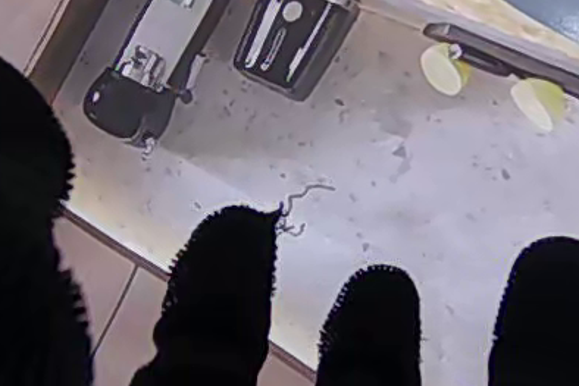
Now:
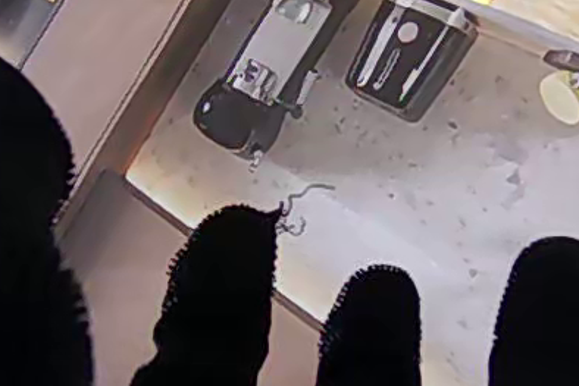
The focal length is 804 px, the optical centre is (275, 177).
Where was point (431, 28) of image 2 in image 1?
[314, 6]
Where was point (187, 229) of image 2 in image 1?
[82, 222]
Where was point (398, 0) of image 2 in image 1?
out of view
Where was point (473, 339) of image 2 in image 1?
hidden
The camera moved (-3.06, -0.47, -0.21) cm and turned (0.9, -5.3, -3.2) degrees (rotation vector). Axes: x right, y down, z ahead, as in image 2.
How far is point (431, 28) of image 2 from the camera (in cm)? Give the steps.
Same point in image 1: (314, 6)
Lens distortion: small
Without the rotation = (314, 6) rotated by (-0.9, 5.3, 3.2) degrees = (398, 22)
Shift in x = 398 − 431 = -33 px
Pixels from centre = 398 − 275 = 123 px
Depth = (focal length × move right − pixels from centre × move ahead) ÷ shift = (804 × (-3.06) − 123 × (-0.21)) ÷ (-33) = (-2460.24 − (-25.83)) ÷ (-33) = -2434.41 ÷ (-33) = 73.8 cm
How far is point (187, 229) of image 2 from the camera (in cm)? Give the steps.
Same point in image 1: (82, 222)
Lens distortion: small
Without the rotation = (82, 222) rotated by (-0.9, 5.3, 3.2) degrees = (156, 225)
Shift in x = 156 − 187 = -31 px
Pixels from centre = 156 − 275 = -119 px
Depth = (focal length × move right − pixels from centre × move ahead) ÷ shift = (804 × (-3.06) − (-119) × (-0.21)) ÷ (-31) = (-2460.24 − 24.99) ÷ (-31) = -2485.23 ÷ (-31) = 80.2 cm
